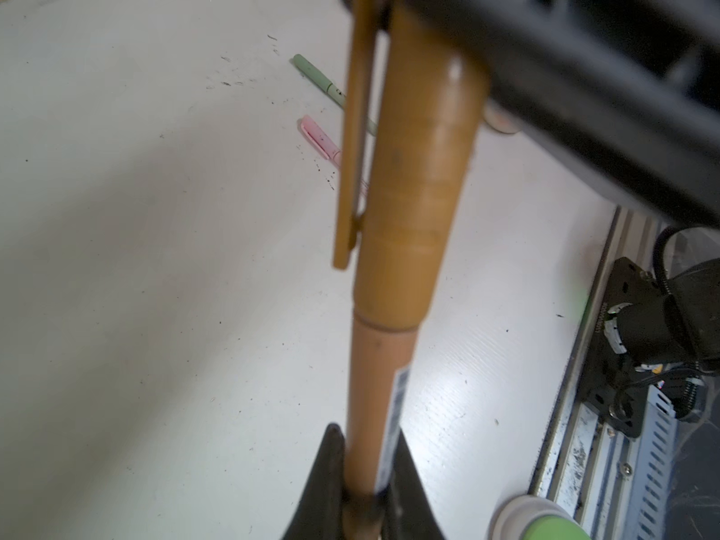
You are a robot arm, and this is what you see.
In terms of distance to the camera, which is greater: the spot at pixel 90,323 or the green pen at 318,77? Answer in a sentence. Comparing how far the spot at pixel 90,323 and the green pen at 318,77 are from the camera, the farther is the green pen at 318,77.
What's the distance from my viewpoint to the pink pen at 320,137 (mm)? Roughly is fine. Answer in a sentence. The camera sees the pink pen at 320,137 at a depth of 349 mm.
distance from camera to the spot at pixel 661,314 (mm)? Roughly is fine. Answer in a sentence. The camera is separated from the spot at pixel 661,314 by 289 mm.
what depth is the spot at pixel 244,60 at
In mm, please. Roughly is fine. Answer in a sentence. From the lens, the spot at pixel 244,60 is about 367 mm away.
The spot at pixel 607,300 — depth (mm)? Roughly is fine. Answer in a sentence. From the viewpoint of this photo, the spot at pixel 607,300 is 359 mm away.
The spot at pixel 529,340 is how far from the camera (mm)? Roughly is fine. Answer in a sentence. Measured from the camera, the spot at pixel 529,340 is 323 mm away.
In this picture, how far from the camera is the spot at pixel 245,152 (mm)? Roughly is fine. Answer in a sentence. Looking through the camera, the spot at pixel 245,152 is about 325 mm away.
